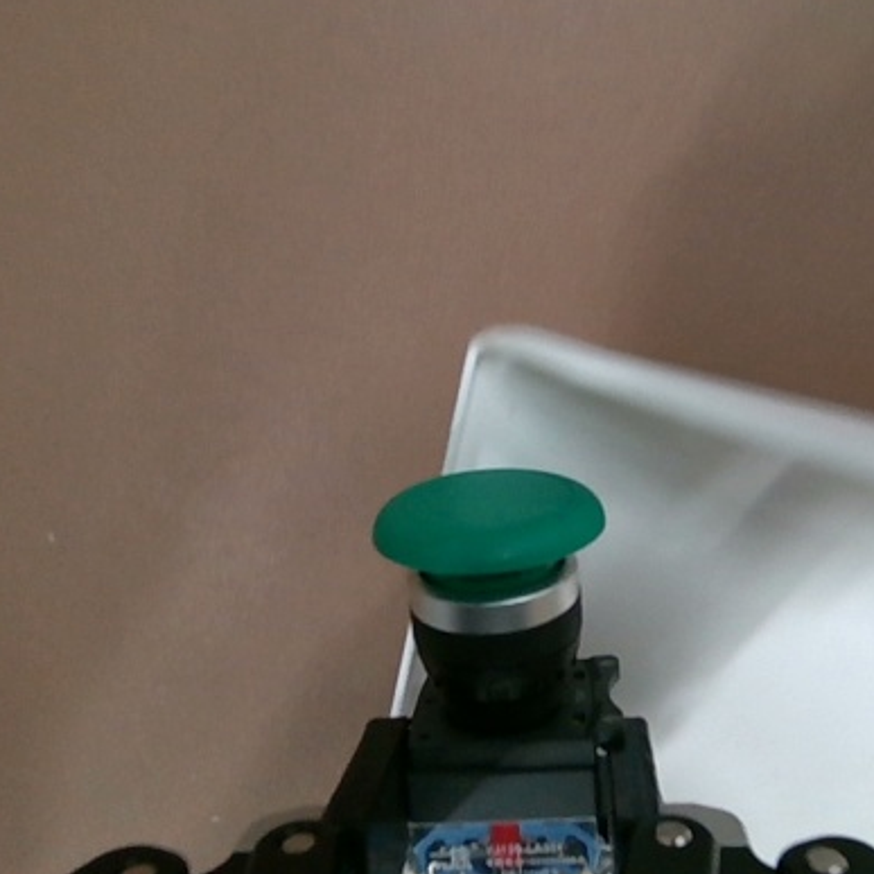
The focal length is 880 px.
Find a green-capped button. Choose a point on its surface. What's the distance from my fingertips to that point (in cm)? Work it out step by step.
Where the fingertips would meet: at (505, 764), depth ≈ 16.4 cm
Green-capped button: at (491, 534), depth ≈ 13.6 cm
Ahead = object depth - fingertip depth = 13.6 - 16.4 = -2.8 cm
Right of the fingertips ≈ 0.0 cm
Down from the fingertips ≈ -4.6 cm
Total distance = sqrt(ahead^2 + right^2 + down^2) = sqrt((-2.8)^2 + 0.0^2 + (-4.6)^2) = 5.4 cm
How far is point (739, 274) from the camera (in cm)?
24.4
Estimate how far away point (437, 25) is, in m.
0.226
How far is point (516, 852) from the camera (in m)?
0.144
